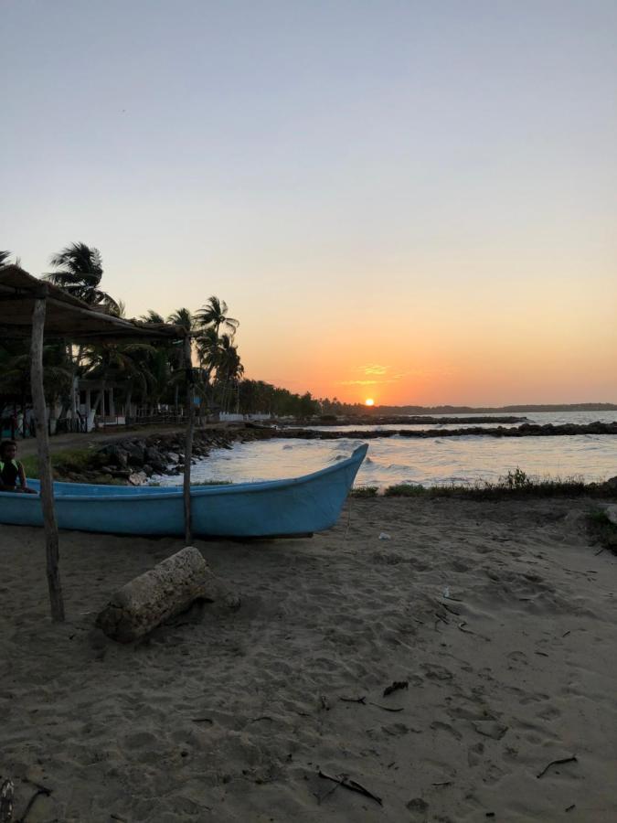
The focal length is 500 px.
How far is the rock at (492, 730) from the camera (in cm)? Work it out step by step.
Edge pixels: (472, 723), (505, 734)
Actual span ≈ 21.0 cm
Span in pixels = √((505 − 472)² + (734 − 723)²) = 35 px
Depth = focal length × actual span ÷ span in pixels = 500 × 21.0 ÷ 35 = 300.0 cm
